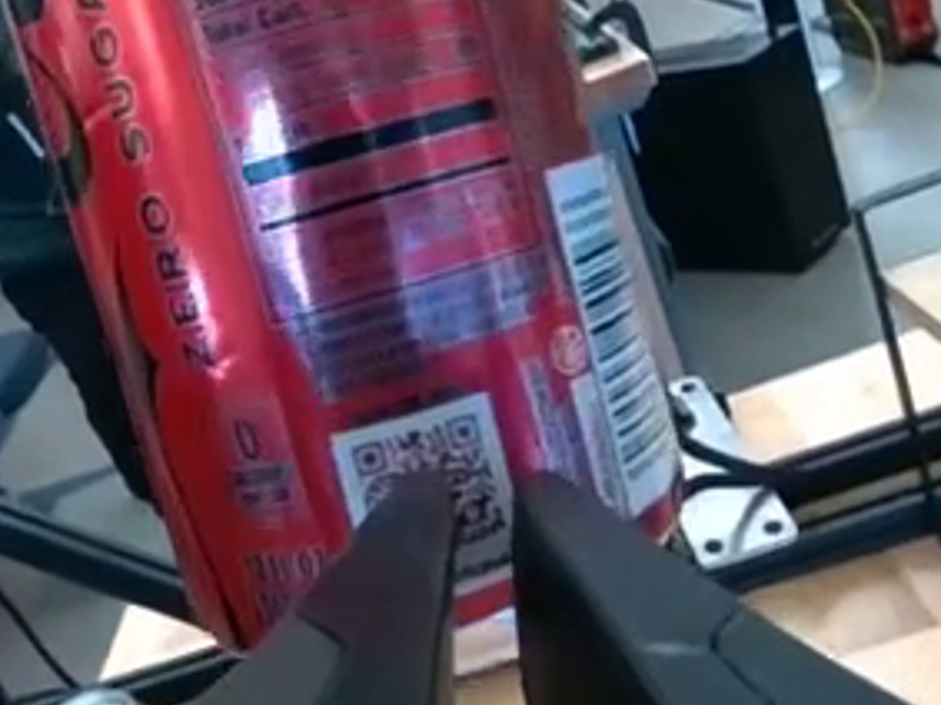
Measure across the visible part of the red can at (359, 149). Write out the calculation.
Real size ≈ 6.1 cm
Endpoints: (79, 229), (578, 88)
Apparent size = √((578 - 79)² + (229 - 88)²) = 519 px
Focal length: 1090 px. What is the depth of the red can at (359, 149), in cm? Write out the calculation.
Depth = focal length · real size / apparent size = 1090 · 6.1 / 519 = 12.8 cm
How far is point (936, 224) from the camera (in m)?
2.67
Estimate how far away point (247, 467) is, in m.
0.12
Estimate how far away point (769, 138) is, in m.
2.61
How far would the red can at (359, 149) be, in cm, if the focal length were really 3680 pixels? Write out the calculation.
Depth = focal length · real size / apparent size = 3680 · 6.1 / 519 = 43.3 cm
